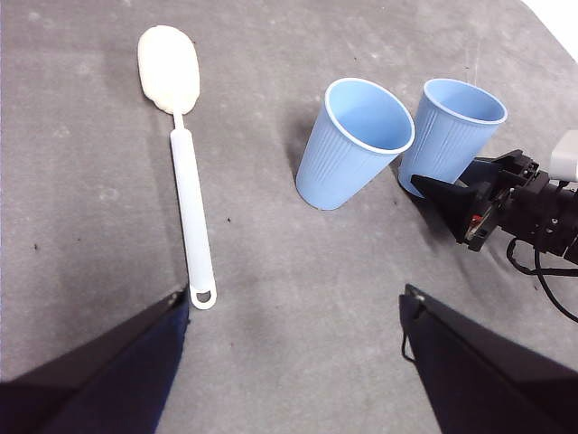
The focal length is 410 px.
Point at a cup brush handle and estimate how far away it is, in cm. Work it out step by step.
Location: (201, 278)
Opposite edges: (182, 219), (204, 216)
Span in the image = √((204 - 182)² + (219 - 216)²) = 22 px
True span ≈ 1.8 cm
Depth = focal length · true span / span in the image = 410 · 1.8 / 22 = 33.5 cm
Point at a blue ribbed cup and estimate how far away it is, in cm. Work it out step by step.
Location: (364, 127)
Opposite edges: (296, 179), (393, 95)
Span in the image = √((393 - 296)² + (179 - 95)²) = 128 px
True span ≈ 11.7 cm
Depth = focal length · true span / span in the image = 410 · 11.7 / 128 = 37.5 cm
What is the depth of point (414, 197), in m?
0.47
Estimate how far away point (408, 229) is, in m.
0.44
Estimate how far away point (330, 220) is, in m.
0.41
